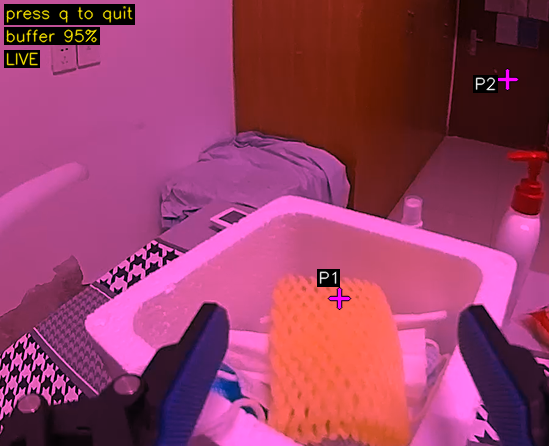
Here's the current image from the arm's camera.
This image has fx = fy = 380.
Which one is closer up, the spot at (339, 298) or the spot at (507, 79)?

The spot at (339, 298).

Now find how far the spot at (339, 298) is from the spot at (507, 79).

3.684 metres.

